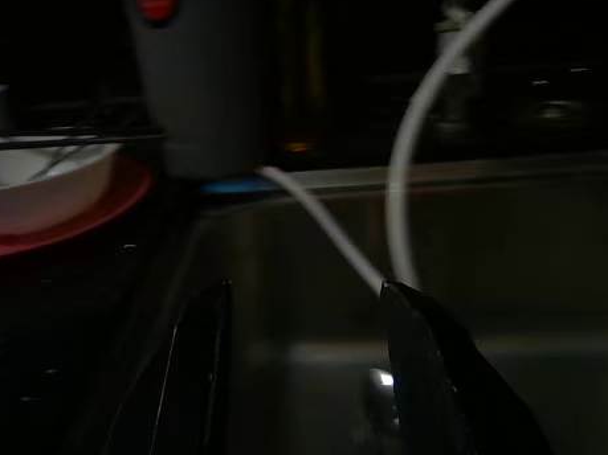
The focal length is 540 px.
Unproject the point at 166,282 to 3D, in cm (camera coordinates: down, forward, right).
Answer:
(3.9, 37.8, -10.0)

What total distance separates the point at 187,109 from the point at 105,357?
0.826ft

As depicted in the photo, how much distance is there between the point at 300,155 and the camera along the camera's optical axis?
21.58 inches

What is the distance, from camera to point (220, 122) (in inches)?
18.47

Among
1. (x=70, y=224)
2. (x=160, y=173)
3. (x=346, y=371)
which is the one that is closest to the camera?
(x=70, y=224)

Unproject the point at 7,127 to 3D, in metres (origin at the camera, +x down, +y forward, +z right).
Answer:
(-0.112, 0.566, -0.332)

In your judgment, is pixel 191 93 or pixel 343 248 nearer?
pixel 191 93

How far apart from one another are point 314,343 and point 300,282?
0.076 m

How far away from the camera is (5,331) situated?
0.939 feet

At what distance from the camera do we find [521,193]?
0.534 metres

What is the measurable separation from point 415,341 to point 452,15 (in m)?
0.498

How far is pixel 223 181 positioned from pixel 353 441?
27.2 centimetres

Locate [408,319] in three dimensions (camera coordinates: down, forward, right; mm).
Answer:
(16, 95, 18)

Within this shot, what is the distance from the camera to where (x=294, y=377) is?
56.0 centimetres

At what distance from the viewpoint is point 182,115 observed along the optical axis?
18.15 inches

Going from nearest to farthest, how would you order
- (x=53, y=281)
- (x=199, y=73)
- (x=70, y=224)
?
(x=53, y=281), (x=70, y=224), (x=199, y=73)

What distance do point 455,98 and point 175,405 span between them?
530 millimetres

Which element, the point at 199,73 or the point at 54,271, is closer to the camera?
the point at 54,271

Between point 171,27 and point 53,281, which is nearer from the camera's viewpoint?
point 53,281

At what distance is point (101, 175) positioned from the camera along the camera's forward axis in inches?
15.49

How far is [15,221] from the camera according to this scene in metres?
0.364

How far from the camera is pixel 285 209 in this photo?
0.522 m

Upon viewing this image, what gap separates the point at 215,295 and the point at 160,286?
285 mm
